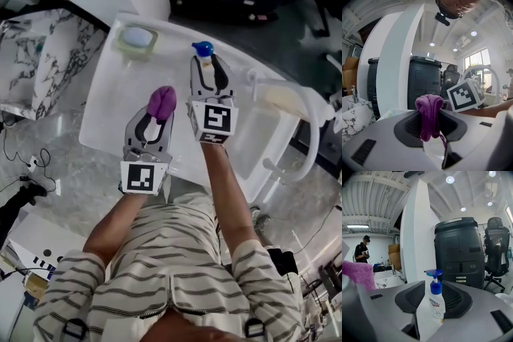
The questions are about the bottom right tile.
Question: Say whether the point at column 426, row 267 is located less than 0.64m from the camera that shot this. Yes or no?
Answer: yes

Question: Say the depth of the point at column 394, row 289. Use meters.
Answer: Estimated at 0.056m.

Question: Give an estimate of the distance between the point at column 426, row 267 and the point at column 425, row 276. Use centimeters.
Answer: roughly 7.2cm

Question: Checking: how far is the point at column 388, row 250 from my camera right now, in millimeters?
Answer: The camera is 1095mm from the point at column 388, row 250.

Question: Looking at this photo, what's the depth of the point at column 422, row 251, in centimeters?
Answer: I'd estimate 38.7cm.

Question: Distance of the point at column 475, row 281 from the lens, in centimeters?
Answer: Maybe 34.1cm.

